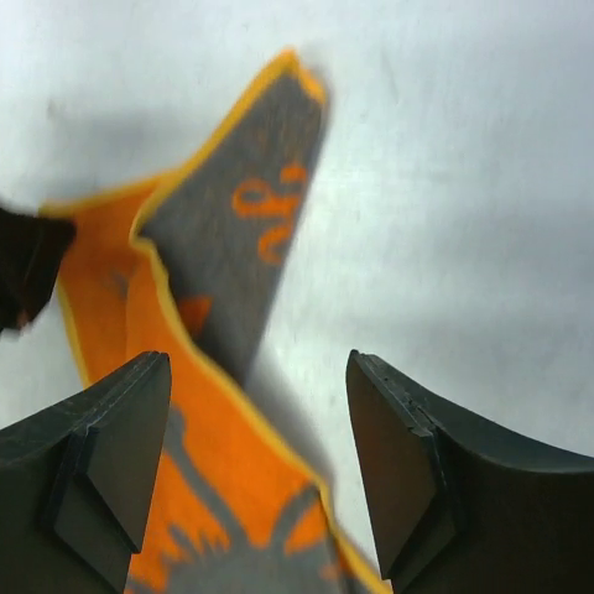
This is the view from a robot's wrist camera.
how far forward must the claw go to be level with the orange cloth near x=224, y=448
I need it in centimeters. around 3.9 cm
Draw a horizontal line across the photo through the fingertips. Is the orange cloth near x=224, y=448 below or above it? below
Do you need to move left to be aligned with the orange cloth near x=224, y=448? yes
